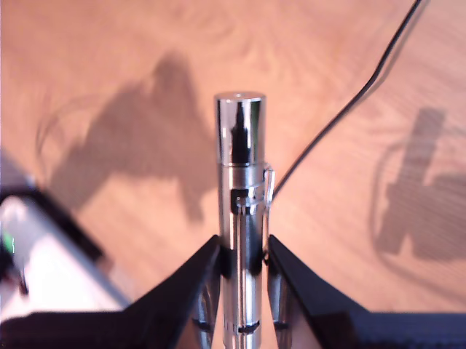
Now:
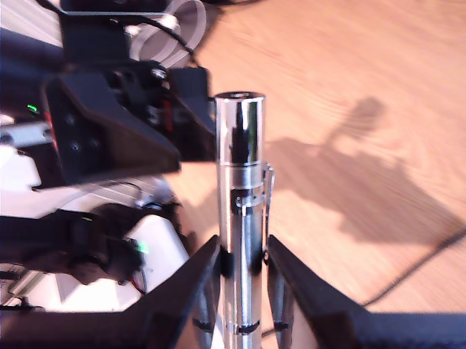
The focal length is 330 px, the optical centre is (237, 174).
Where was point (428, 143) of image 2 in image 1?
[272, 38]
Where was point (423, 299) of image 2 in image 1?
[295, 210]
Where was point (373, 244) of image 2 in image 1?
hidden
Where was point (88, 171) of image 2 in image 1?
moved
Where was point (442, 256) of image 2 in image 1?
[305, 161]
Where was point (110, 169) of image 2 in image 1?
moved
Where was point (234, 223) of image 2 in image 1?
moved
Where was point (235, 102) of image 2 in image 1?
moved
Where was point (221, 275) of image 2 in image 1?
moved
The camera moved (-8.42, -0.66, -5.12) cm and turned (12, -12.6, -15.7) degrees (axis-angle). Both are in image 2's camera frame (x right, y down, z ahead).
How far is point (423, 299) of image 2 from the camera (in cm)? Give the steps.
Same point in image 1: (295, 210)
Lens distortion: small
Corrected for the turn = (295, 210) rotated by (-12, 12.6, 15.7) degrees = (355, 314)
Disparity in x = 355 − 423 = -68 px
Pixels from centre = 355 − 237 = 118 px
Depth = (focal length × move right − pixels from centre × move ahead) / disparity = (330 × (-8.42) − 118 × (-5.12)) / (-68) = (-2778.6 − (-604.16)) / (-68) = -2174.44 / (-68) = 32.0 cm
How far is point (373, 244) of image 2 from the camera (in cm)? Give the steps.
Same point in image 1: hidden, so can't triangulate
Estimated depth ≈ 36.8 cm
